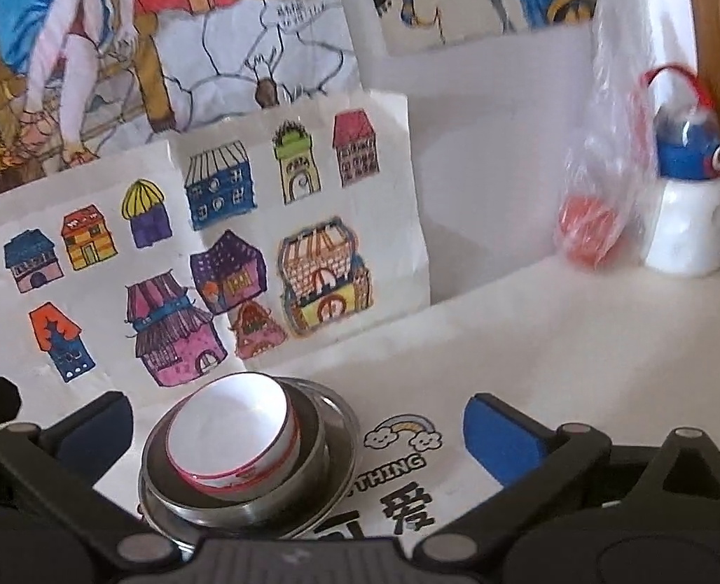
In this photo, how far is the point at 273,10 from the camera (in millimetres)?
343

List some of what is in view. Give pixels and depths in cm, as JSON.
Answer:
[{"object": "shiny round steel plate", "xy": [335, 499], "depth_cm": 30.0}, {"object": "red-rimmed white bowl", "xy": [232, 432], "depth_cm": 31.1}, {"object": "steel bowl", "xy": [223, 506], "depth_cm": 28.9}, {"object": "white worktop", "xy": [608, 346], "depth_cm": 40.2}]

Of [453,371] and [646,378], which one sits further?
[453,371]

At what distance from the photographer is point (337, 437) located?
1.134 feet

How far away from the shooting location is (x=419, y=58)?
40.0 cm

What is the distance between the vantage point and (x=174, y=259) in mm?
402

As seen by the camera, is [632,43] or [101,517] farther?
[632,43]

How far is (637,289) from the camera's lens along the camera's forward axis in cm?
44.9

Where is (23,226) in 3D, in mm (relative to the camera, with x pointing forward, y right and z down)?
(343, -262, -50)

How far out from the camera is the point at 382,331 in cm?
48.5

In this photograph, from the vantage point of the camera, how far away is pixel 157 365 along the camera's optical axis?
440 mm

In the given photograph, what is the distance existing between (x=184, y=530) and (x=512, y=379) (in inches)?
10.53

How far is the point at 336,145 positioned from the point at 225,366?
222 mm

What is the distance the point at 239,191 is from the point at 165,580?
37.7cm

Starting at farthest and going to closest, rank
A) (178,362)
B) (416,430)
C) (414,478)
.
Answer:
(178,362)
(416,430)
(414,478)

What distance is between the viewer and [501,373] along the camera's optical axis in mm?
409

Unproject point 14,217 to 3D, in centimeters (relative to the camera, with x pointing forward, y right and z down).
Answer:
(33.8, -26.8, -5.7)

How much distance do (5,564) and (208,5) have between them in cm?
37.9
